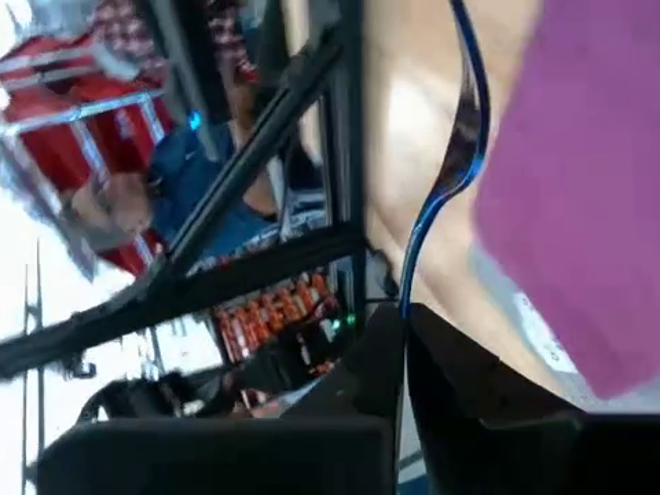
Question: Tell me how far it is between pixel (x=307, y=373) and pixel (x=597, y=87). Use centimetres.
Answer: roughly 54.3 cm

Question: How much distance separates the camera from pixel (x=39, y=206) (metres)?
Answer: It's 2.337 m away.

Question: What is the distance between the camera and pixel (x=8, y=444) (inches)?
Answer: I'd say 100.8 in.

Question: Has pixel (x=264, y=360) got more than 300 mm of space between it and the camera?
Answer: Yes.

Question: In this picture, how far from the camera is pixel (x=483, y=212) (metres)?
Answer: 0.258 m.

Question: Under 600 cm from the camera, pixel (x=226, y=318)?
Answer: Yes.

